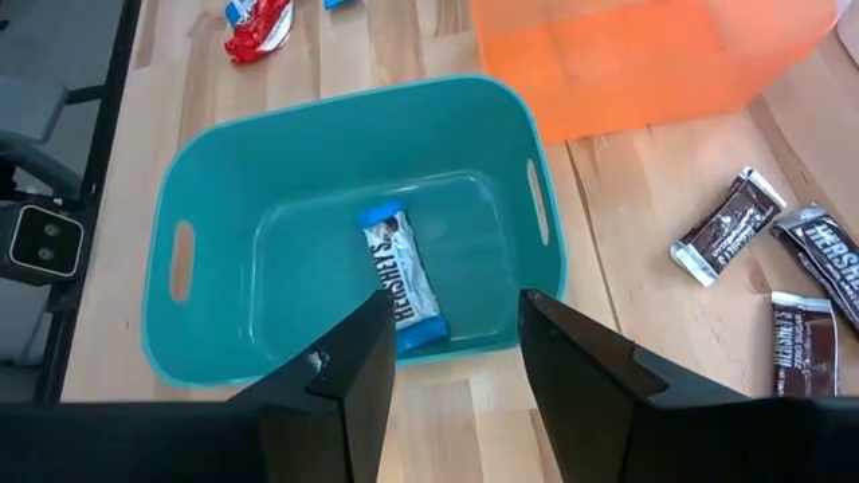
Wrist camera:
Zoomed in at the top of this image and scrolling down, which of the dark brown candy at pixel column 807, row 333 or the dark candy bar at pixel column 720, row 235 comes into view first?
the dark candy bar

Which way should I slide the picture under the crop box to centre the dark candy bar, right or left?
left

